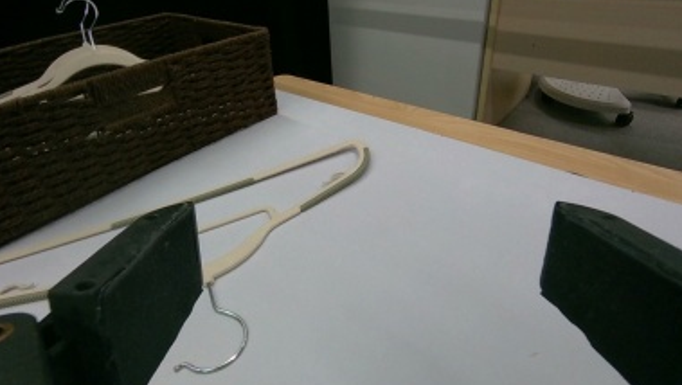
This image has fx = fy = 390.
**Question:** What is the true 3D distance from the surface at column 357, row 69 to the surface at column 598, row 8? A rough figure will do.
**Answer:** About 90 centimetres

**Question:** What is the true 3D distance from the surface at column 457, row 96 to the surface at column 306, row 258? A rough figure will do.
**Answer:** About 139 centimetres

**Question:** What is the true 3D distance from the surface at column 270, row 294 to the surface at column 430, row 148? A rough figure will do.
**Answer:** About 26 centimetres

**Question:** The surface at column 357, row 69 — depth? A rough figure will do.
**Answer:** About 173 centimetres

